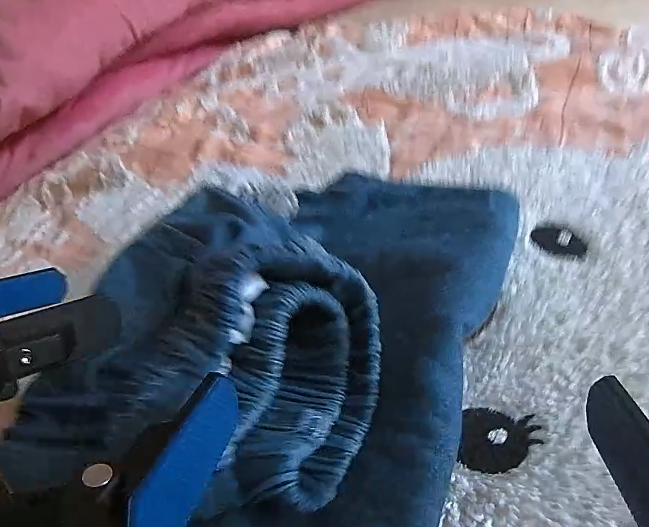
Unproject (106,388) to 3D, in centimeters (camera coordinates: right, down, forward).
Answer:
(-8.1, 4.4, 14.8)

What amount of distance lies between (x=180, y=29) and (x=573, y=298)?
0.641 m

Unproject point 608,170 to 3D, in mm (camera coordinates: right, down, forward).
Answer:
(171, -58, 234)

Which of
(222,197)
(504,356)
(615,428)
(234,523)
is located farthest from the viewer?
(222,197)

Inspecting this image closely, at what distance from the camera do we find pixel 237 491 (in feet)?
0.423

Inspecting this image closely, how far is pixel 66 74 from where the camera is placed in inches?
18.31

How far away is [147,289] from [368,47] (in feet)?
1.341

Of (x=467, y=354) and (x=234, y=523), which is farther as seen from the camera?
(x=467, y=354)

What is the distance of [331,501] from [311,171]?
0.748 feet

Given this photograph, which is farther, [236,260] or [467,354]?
[467,354]

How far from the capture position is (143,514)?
0.070 m

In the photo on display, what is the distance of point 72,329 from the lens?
0.136 m

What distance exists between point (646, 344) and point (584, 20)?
0.475 meters

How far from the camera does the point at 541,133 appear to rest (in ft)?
0.913

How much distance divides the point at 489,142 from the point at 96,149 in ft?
1.461

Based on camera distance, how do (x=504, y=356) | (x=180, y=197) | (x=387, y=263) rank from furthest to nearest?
1. (x=180, y=197)
2. (x=387, y=263)
3. (x=504, y=356)

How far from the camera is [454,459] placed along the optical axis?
5.28 inches

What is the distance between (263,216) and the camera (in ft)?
0.643

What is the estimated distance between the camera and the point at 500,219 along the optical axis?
0.192 m

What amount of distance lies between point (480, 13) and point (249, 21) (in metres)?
0.371

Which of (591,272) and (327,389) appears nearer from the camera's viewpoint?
(327,389)

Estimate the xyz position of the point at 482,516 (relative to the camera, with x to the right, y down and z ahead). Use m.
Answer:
(0.049, 0.084, 0.127)

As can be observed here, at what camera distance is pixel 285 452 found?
128 millimetres
